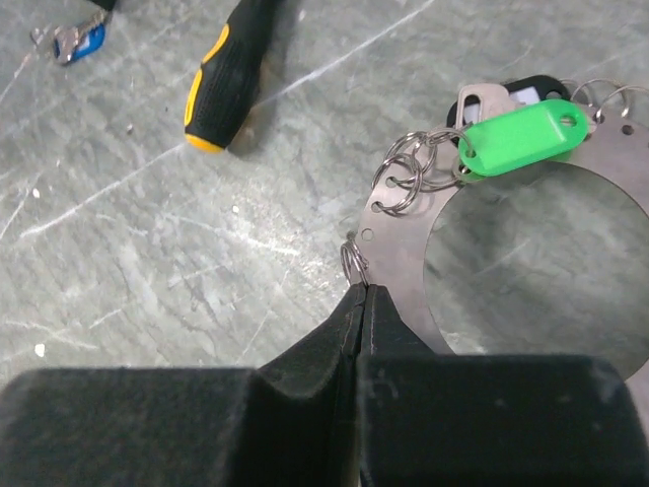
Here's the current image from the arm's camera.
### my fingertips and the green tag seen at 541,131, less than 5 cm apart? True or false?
False.

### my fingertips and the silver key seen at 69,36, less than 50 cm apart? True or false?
True.

